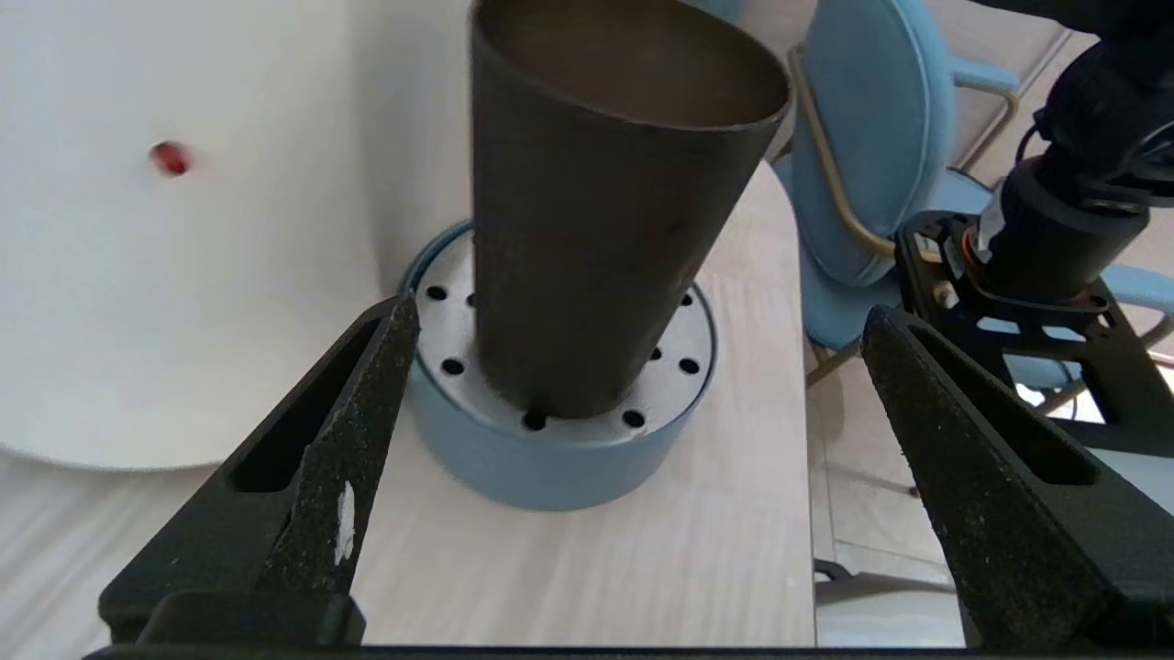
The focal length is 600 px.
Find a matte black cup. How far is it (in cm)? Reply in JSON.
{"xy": [629, 93], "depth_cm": 17.5}
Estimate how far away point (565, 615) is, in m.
0.208
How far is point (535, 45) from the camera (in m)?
0.156
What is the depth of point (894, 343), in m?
0.110
